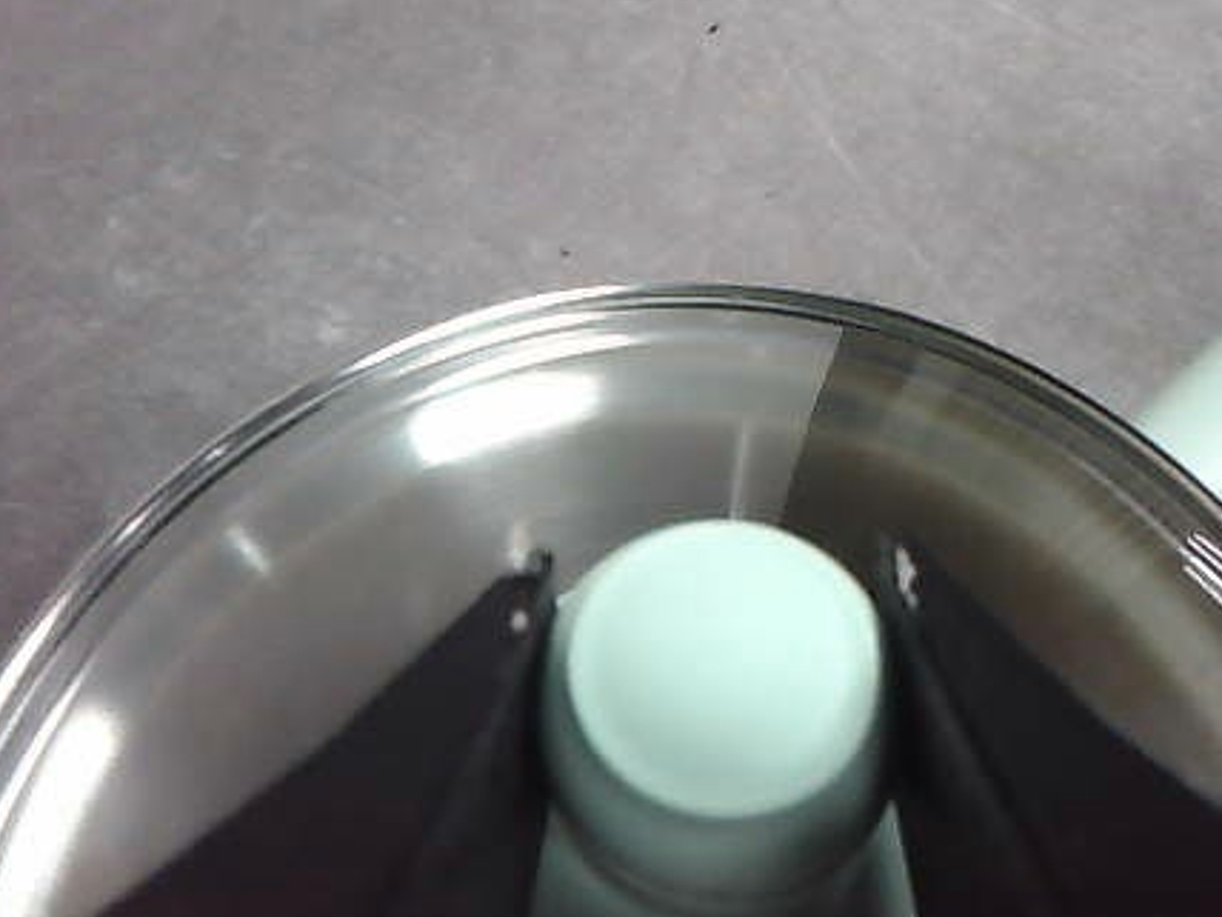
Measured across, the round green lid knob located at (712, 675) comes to 26 mm.
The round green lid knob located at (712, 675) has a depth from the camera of 98 mm.
